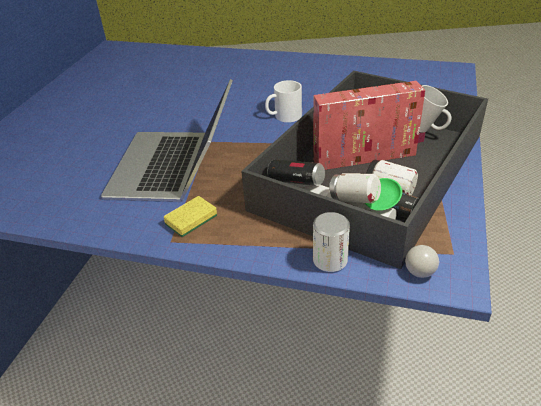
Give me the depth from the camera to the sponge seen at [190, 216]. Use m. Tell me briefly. Somewhere near 1.24 m.
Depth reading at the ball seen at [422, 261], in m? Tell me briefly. Looks like 1.05 m.
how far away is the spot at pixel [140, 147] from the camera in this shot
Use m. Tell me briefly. About 1.52 m.
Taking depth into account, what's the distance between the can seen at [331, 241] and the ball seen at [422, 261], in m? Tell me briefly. It's about 0.19 m.
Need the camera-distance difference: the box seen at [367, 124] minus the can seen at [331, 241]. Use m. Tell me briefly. Approximately 0.28 m.
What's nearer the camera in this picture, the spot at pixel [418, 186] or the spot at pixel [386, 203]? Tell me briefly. The spot at pixel [386, 203] is the nearer one.
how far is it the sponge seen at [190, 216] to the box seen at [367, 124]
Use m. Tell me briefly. ~0.50 m
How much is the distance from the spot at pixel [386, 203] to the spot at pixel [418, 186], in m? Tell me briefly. It's about 0.22 m.
